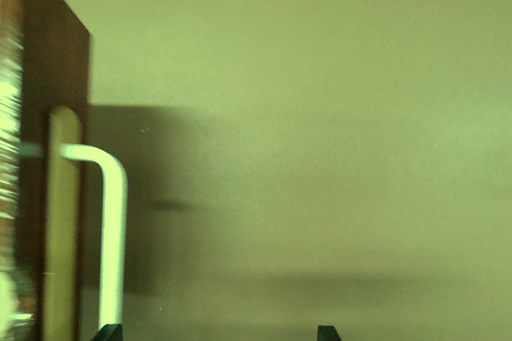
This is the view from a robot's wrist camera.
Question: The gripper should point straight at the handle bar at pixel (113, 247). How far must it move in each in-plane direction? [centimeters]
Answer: left: 6.4 cm; up: 3.7 cm

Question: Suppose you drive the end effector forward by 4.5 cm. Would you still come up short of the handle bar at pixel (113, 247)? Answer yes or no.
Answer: no

